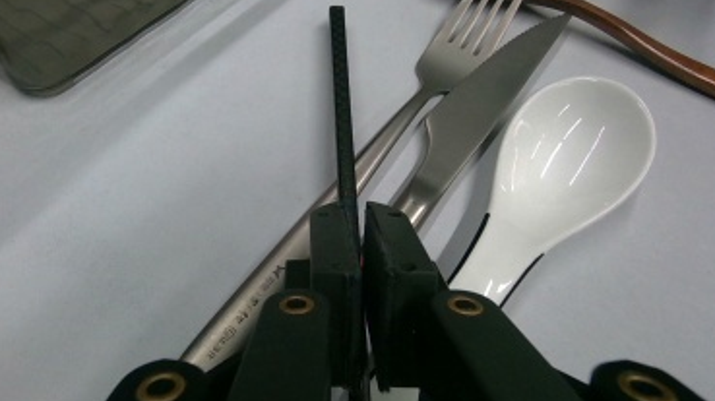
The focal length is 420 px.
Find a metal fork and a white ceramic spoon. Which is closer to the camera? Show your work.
Metal fork: pixel (464, 41), depth ≈ 17.4 cm
White ceramic spoon: pixel (576, 155), depth ≈ 13.5 cm
Depths: 13.5 < 17.4
Closer to the camera: white ceramic spoon
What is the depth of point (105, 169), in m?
0.133
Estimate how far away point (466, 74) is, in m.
0.164
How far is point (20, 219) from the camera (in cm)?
12.2
